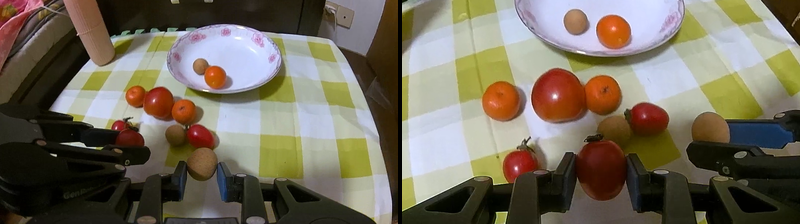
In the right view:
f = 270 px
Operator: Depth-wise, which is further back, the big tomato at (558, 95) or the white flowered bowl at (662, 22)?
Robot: The white flowered bowl
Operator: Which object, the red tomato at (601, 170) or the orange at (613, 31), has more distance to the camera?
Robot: The orange
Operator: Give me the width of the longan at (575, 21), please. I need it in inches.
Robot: 0.9 in
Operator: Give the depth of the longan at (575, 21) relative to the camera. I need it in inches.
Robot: 10.2 in
